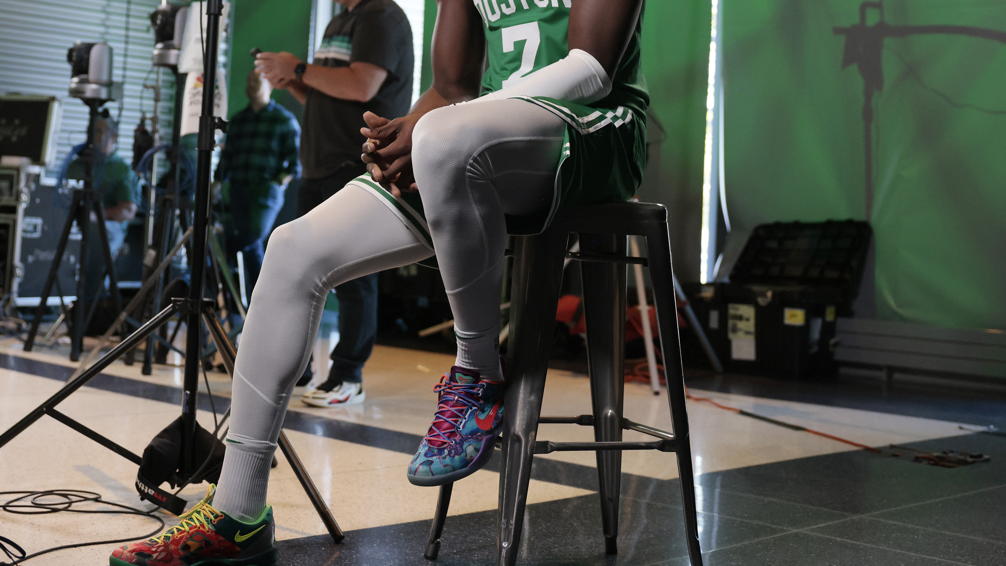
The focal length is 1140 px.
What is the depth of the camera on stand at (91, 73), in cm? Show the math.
Edge pixels: (93, 42), (93, 106)
Actual size ≈ 30.9 cm
Apparent size = 106 - 42 = 64 px
Depth = focal length × actual size / apparent size = 1140 × 30.9 / 64 = 550.4 cm
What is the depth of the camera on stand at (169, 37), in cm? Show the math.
Edge pixels: (172, 5), (159, 66)
Actual size ≈ 26.6 cm
Apparent size = √((172 - 159)² + (66 - 5)²) = 62 px
Depth = focal length × actual size / apparent size = 1140 × 26.6 / 62 = 489.1 cm
